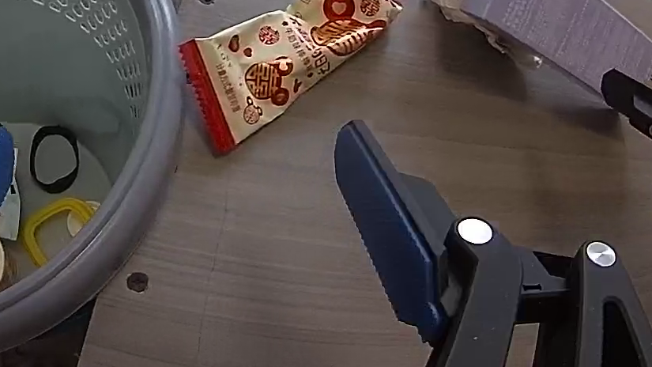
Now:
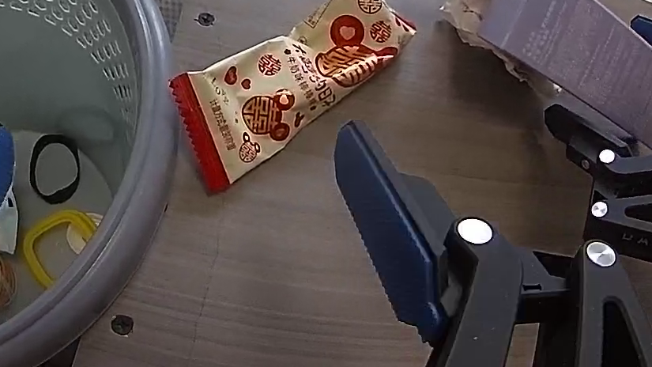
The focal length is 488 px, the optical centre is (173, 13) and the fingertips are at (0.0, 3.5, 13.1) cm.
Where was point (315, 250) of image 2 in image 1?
[320, 208]
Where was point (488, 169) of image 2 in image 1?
[476, 136]
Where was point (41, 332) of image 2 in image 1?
[47, 297]
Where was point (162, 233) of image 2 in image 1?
[171, 194]
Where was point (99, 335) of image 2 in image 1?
[114, 293]
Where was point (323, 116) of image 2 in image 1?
[320, 84]
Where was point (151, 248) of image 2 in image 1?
[161, 209]
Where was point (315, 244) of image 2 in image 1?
[320, 202]
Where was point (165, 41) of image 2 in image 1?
[172, 16]
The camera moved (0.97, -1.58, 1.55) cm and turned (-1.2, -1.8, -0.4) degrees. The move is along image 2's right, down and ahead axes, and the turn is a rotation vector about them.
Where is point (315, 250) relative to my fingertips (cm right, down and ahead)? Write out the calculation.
Match in image 1: (320, 208)
Lens distortion: too large to triangulate
Estimated depth ≈ 17.1 cm
Right of the camera ≈ 5.6 cm
Down from the camera ≈ 9.4 cm
From the fingertips = (right, down, depth) − fingertips = (5.6, 9.4, 17.1) − (0.0, 3.5, 13.1) = (5.6, 5.9, 4.0) cm
Is that point where the fingertips would close? no
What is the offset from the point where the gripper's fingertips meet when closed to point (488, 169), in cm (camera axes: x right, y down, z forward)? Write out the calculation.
Match in image 1: (476, 136)
Lens distortion: too large to triangulate
Estimated depth ≈ 18.5 cm
Right of the camera ≈ 14.7 cm
Down from the camera ≈ 7.3 cm
From the fingertips = (right, down, depth) − fingertips = (14.7, 7.3, 18.5) − (0.0, 3.5, 13.1) = (14.7, 3.8, 5.4) cm
Is that point where the fingertips would close? no
